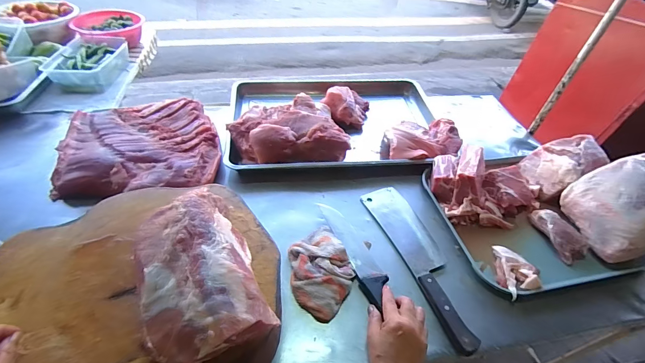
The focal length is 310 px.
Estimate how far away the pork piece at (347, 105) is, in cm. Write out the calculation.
Opposite edges: (326, 91), (364, 122)
Real span ≈ 14.1 cm
Span in the image = √((364 - 326)² + (122 - 91)²) = 49 px
Depth = focal length × real span / span in the image = 310 × 14.1 / 49 = 89.2 cm
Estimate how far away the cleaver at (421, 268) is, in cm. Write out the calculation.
Opposite edges: (375, 190), (477, 350)
Real span ≈ 37.5 cm
Span in the image = √((477 - 375)² + (350 - 190)²) = 190 px
Depth = focal length × real span / span in the image = 310 × 37.5 / 190 = 61.2 cm
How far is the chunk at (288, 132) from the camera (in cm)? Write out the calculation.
Opposite edges: (232, 139), (349, 136)
Real span ≈ 29.8 cm
Span in the image = √((349 - 232)² + (139 - 136)²) = 117 px
Depth = focal length × real span / span in the image = 310 × 29.8 / 117 = 79.0 cm
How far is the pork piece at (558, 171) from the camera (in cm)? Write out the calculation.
Opposite edges: (528, 182), (595, 140)
Real span ≈ 18.9 cm
Span in the image = √((595 - 528)² + (182 - 140)²) = 79 px
Depth = focal length × real span / span in the image = 310 × 18.9 / 79 = 74.2 cm
